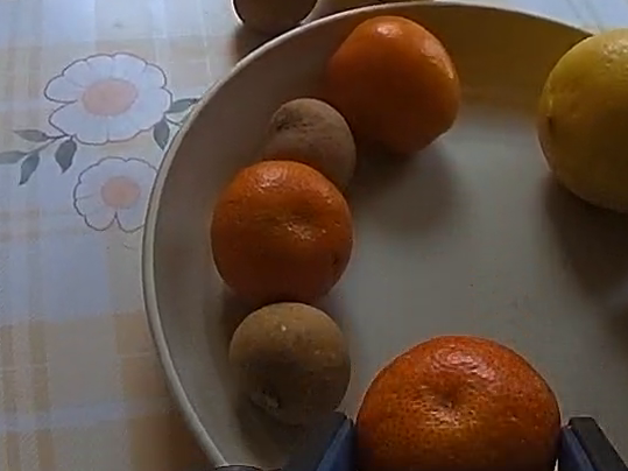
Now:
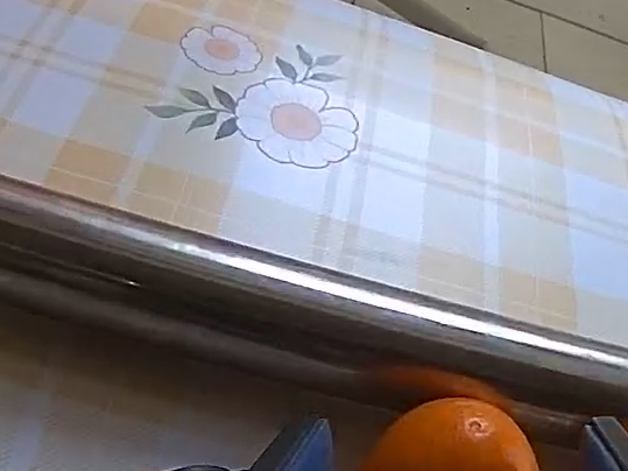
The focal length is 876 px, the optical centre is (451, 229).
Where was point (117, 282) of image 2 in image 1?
out of view
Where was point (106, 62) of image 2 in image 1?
out of view
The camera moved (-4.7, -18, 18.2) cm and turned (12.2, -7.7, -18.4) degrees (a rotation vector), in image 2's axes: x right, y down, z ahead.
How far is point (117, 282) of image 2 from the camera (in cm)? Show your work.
Match in image 1: out of view, so can't triangulate
Depth by eye ≈ 17.7 cm
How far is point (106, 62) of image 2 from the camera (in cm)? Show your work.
Match in image 1: out of view, so can't triangulate
Depth by eye ≈ 25.0 cm
